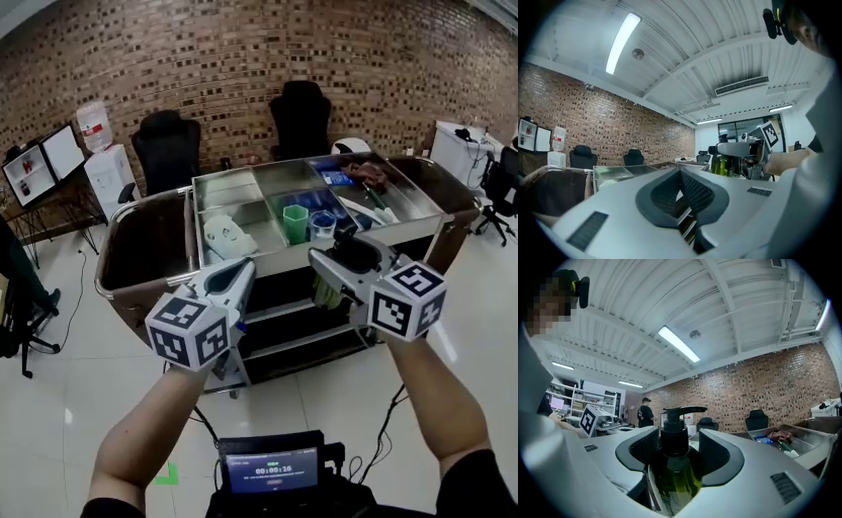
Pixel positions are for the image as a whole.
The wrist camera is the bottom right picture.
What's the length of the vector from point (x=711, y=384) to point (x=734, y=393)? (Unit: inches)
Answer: 40.7 in
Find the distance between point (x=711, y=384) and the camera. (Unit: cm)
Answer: 316.5 cm
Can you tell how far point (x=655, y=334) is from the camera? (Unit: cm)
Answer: 233.7 cm
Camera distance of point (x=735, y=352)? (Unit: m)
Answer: 2.650 m
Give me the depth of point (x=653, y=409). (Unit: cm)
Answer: 582.8 cm
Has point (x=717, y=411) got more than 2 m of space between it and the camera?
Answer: Yes
